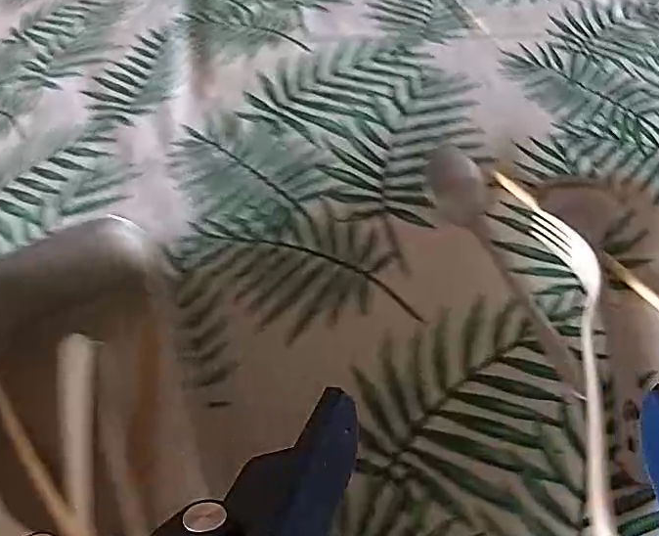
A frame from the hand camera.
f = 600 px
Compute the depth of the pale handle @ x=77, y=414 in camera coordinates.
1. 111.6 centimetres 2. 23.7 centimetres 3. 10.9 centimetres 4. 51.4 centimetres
2
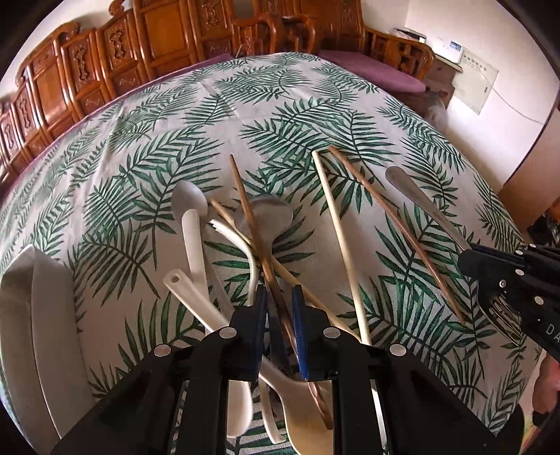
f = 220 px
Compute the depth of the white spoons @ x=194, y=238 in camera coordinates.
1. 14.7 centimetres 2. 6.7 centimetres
1
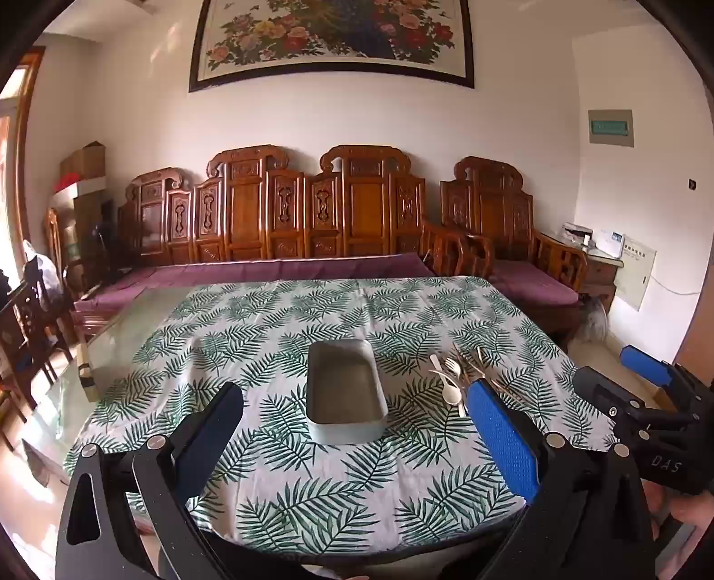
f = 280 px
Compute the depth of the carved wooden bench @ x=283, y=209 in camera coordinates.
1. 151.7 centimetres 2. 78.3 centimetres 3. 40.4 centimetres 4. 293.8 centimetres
1
